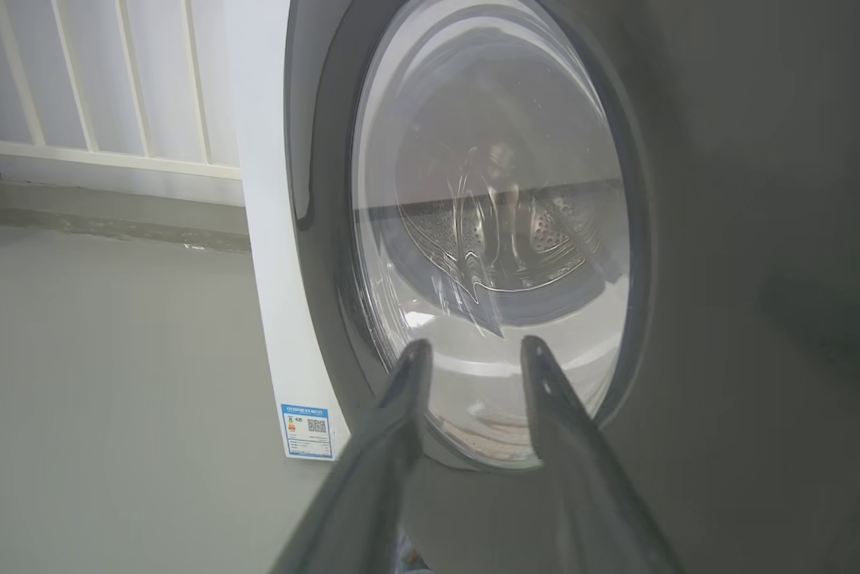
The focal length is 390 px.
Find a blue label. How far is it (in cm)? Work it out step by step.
Location: (306, 431)
Edge pixels: (282, 434), (331, 429)
Apparent size = √((331 − 282)² + (434 − 429)²) = 49 px
Actual size ≈ 7.9 cm
Distance = focal length × actual size / apparent size = 390 × 7.9 / 49 = 62.9 cm
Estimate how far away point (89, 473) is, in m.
0.566
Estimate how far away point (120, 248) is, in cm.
120.4
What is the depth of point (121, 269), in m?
1.093
